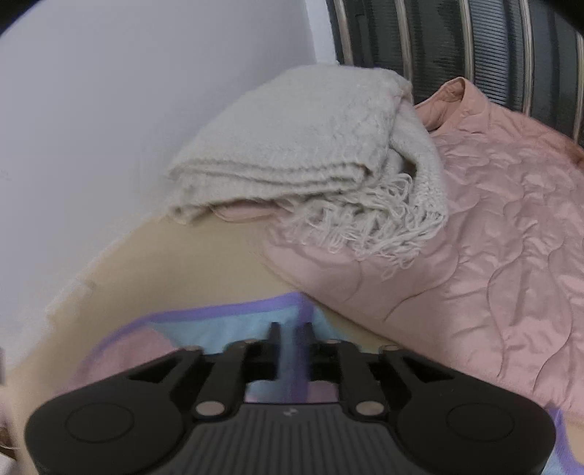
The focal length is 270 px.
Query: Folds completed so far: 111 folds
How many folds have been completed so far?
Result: So far, 111 folds have been completed.
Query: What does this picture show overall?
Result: A robot gripper reaches over a bed-like surface with a pink quilted cover, a folded cream fringed throw and a blue and purple cloth.
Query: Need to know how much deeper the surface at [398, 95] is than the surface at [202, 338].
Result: around 5.0 centimeters
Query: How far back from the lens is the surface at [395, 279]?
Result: around 19.2 centimeters
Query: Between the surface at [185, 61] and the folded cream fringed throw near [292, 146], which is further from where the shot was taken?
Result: the surface at [185, 61]
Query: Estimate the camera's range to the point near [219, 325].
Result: around 20.3 centimeters
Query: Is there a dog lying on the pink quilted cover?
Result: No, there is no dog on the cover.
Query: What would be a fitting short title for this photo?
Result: Gripper over a bed with folded throw
